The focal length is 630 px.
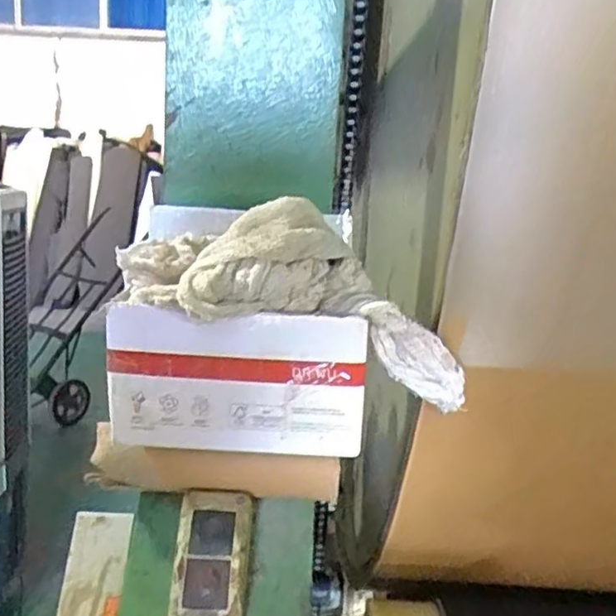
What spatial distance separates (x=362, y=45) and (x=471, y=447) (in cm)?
70.0

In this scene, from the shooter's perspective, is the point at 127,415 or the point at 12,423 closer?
the point at 127,415

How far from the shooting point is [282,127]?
0.429 meters

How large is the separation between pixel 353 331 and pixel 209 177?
6.45 inches

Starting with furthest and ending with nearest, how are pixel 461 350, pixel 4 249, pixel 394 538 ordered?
pixel 4 249 > pixel 394 538 > pixel 461 350

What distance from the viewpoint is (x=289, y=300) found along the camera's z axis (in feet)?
1.168

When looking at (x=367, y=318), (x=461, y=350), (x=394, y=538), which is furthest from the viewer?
(x=394, y=538)

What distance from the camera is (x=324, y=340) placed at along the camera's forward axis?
0.357 metres

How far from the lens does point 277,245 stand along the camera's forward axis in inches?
13.90

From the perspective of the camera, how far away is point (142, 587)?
1.303 ft

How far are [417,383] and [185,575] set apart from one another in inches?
7.04

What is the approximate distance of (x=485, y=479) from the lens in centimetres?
54.4

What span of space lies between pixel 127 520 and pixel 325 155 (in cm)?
27.9

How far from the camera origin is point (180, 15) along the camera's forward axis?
41.2cm

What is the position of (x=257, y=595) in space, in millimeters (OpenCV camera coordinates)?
(-32, 182, 402)

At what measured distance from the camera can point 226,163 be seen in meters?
0.437

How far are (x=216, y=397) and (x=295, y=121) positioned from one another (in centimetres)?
19.5

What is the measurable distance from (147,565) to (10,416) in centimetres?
193.6

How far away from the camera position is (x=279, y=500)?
16.60 inches

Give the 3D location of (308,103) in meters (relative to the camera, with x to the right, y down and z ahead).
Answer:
(0.000, -0.138, 0.424)

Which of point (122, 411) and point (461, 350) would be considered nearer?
point (122, 411)

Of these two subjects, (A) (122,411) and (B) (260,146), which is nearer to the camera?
(A) (122,411)

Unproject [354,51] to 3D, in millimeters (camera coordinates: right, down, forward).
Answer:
(72, -393, 963)
